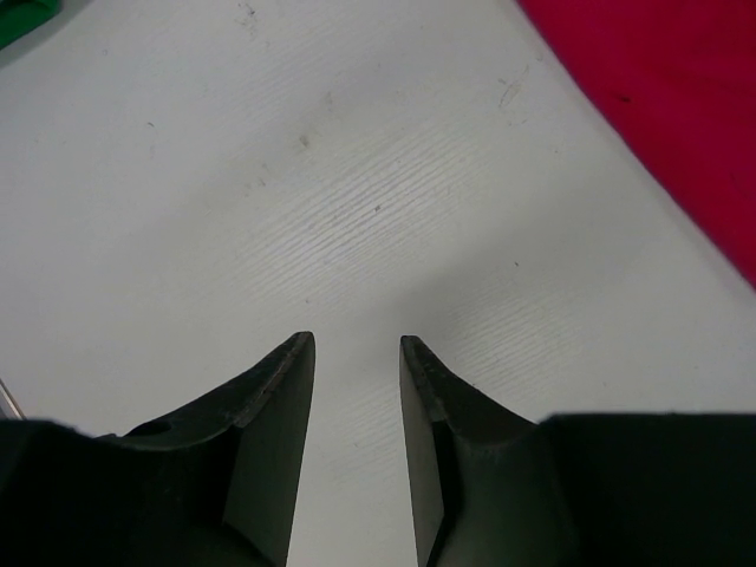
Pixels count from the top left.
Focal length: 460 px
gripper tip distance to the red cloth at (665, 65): 25.0 centimetres
